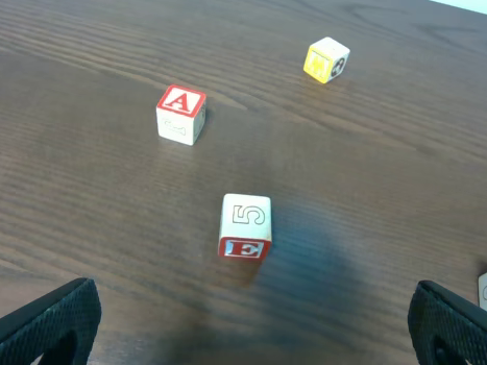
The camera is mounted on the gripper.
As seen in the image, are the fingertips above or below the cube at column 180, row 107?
below
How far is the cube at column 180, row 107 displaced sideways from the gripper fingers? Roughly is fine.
left 52 millimetres
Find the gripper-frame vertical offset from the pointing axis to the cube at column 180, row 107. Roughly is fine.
up 8 millimetres
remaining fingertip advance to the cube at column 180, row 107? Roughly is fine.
177 millimetres
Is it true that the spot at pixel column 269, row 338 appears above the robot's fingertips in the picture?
no
